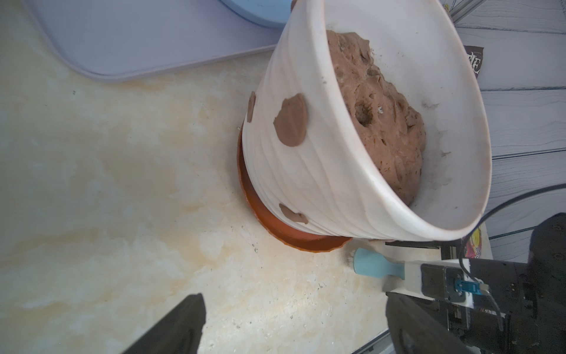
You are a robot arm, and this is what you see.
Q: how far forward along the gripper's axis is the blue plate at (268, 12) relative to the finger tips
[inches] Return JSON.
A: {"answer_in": 11.6}
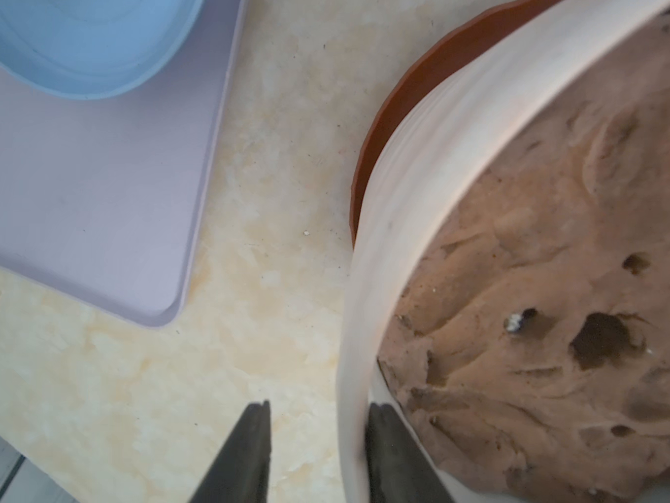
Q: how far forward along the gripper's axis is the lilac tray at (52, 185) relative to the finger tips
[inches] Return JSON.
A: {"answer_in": 7.0}
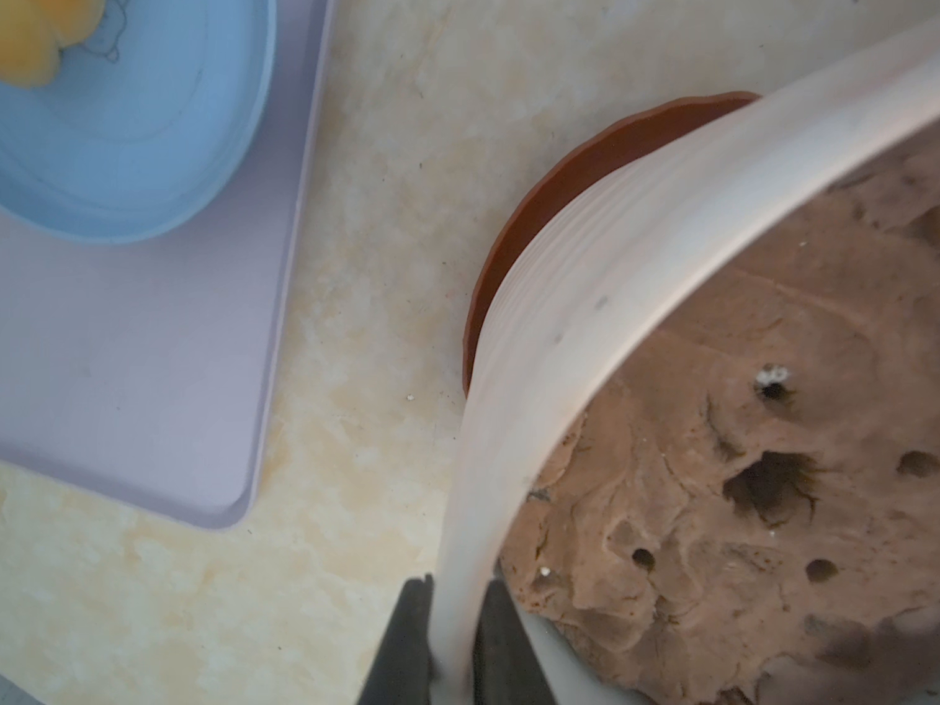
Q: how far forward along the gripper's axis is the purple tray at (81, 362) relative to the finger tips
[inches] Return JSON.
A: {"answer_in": 6.1}
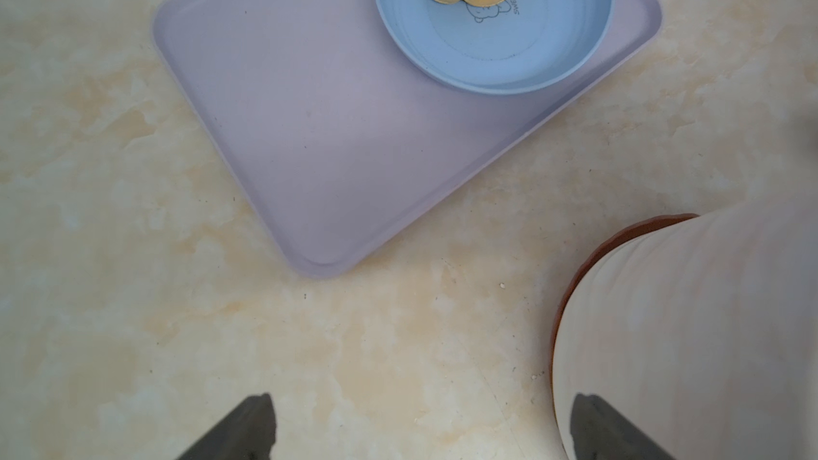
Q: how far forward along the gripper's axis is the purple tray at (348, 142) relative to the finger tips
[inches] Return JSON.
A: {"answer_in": 7.4}
